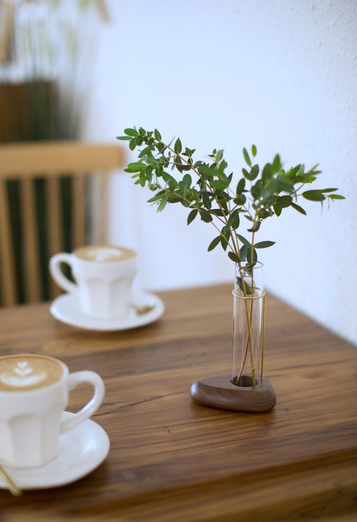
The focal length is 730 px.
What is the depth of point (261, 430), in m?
0.71
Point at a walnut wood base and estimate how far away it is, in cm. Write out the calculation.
Position in the image: (234, 394)
Opposite edges: (191, 390), (275, 399)
Span in the image = √((275 - 191)² + (399 - 390)²) = 84 px
Actual span ≈ 8.6 cm
Depth = focal length · actual span / span in the image = 730 · 8.6 / 84 = 74.7 cm
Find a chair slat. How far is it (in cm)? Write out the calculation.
Position in the image: (31, 241)
Opposite edges: (26, 179), (34, 302)
Span in the image = √((34 - 26)² + (302 - 179)²) = 123 px
Actual span ≈ 27.8 cm
Depth = focal length · actual span / span in the image = 730 · 27.8 / 123 = 165.0 cm
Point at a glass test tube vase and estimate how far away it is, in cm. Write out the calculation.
Position in the image: (243, 353)
Opposite edges: (233, 409), (257, 262)
Span in the image = √((257 - 233)² + (409 - 262)²) = 149 px
Actual span ≈ 15.1 cm
Depth = focal length · actual span / span in the image = 730 · 15.1 / 149 = 74.0 cm
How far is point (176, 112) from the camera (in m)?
1.16
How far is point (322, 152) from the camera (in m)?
0.86
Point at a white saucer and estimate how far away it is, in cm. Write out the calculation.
Position in the image: (125, 322)
Opposite edges: (51, 313), (163, 312)
Span in the image = √((163 - 51)² + (313 - 312)²) = 112 px
Actual span ≈ 14.5 cm
Depth = focal length · actual span / span in the image = 730 · 14.5 / 112 = 94.5 cm
